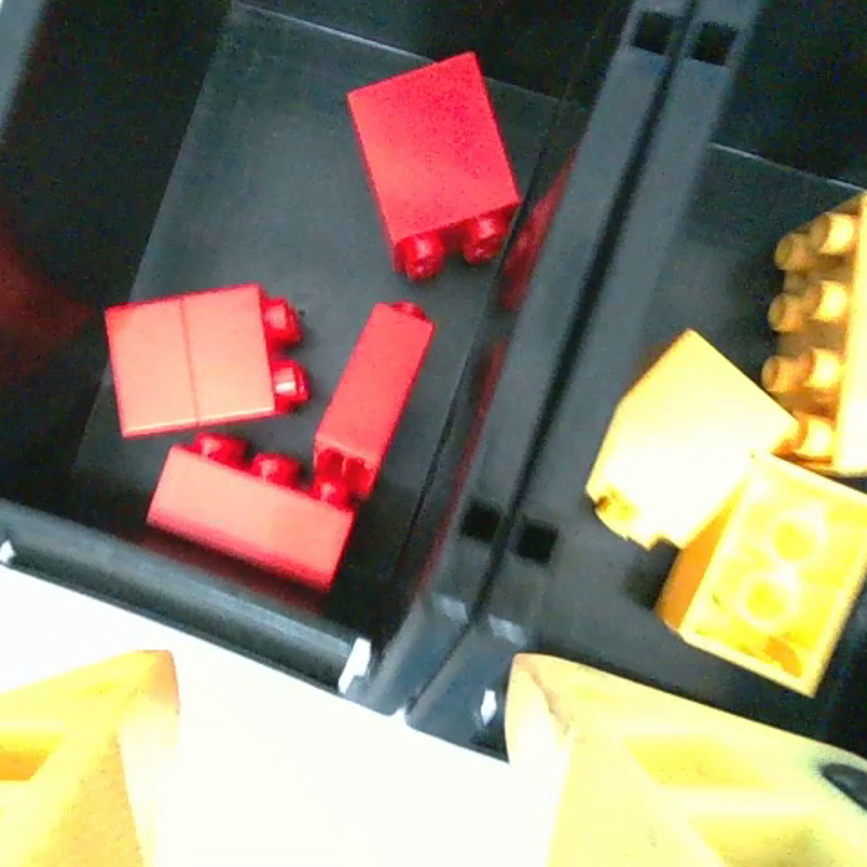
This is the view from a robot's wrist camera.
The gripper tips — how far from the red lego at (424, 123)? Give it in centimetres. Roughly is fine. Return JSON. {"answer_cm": 14}
